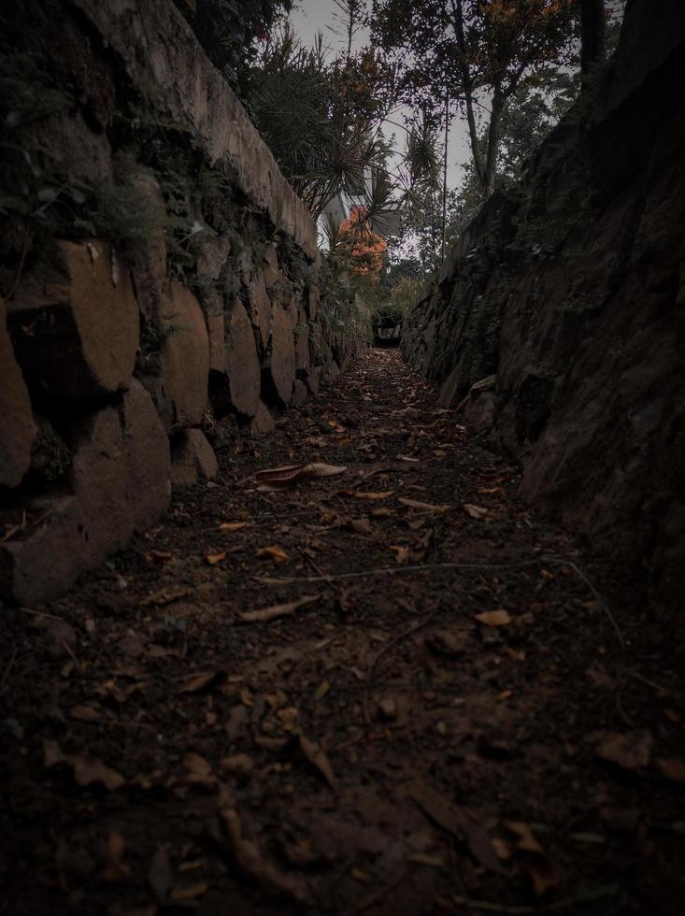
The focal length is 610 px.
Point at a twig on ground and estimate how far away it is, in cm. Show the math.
Location: (419, 568)
Endpoints: (273, 582), (559, 560)
Size in pixels = √((559 − 273)² + (582 − 560)²) = 287 px
Actual size ≈ 37.2 cm
Depth = focal length × actual size / size in pixels = 610 × 37.2 / 287 = 79.1 cm
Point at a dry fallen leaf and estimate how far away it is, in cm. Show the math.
Location: (297, 473)
Endpoints: (255, 479), (346, 467)
Size in pixels = √((346 − 255)² + (479 − 467)²) = 92 px
Actual size ≈ 17.0 cm
Depth = focal length × actual size / size in pixels = 610 × 17.0 / 92 = 112.7 cm
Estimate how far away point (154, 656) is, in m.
0.655
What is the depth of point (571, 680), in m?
0.595
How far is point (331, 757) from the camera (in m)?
0.548
